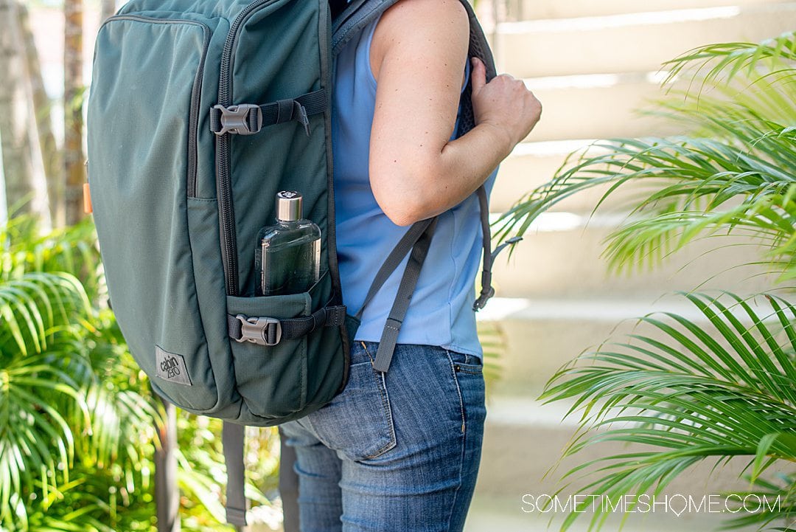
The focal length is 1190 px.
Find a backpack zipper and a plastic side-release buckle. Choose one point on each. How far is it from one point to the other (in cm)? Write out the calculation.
Backpack zipper: pixel (193, 91), depth ~ 134.3 cm
Plastic side-release buckle: pixel (239, 119), depth ~ 131.4 cm
Gap across the image ~ 6.5 cm
Depth gap = 134.3 - 131.4 = 2.9 cm
Distance = sqrt(gap across the image**2 + depth gap**2) = sqrt(6.5**2 + 2.9**2) = 7.1 cm
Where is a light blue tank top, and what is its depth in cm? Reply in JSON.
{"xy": [382, 235], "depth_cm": 148.5}
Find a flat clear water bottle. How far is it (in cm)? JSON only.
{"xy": [287, 250], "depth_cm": 137.8}
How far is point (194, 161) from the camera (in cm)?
135.3
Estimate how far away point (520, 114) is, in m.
1.48
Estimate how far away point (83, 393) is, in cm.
212.7
